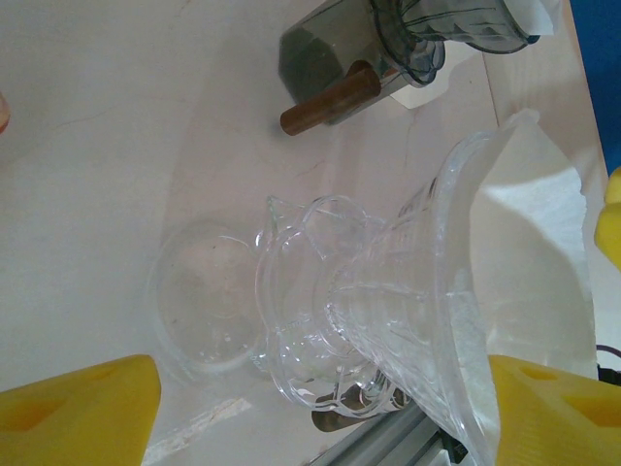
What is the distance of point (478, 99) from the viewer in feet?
2.000

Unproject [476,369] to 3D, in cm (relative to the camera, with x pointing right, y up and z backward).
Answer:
(3.8, -3.2, -8.8)

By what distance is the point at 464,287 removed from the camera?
0.289ft

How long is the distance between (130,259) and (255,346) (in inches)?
4.03

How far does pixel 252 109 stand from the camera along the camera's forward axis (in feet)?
0.968

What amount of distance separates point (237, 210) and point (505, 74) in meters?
0.626

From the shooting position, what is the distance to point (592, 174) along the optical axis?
61.1 cm

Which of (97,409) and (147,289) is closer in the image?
(97,409)

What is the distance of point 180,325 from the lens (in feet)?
0.761

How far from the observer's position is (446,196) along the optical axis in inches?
3.78

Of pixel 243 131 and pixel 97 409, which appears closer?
pixel 97 409

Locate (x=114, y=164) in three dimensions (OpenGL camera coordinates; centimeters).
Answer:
(-11.4, 3.9, -22.0)

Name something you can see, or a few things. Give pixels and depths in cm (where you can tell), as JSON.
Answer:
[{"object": "pale table", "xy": [116, 146], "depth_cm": 22.3}, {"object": "clear round disc", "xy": [204, 311]}]

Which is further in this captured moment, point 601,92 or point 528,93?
point 528,93

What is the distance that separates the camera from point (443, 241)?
92mm

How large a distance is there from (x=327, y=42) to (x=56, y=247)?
8.94 inches

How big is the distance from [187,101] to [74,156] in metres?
0.084

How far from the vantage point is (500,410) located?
0.082 meters
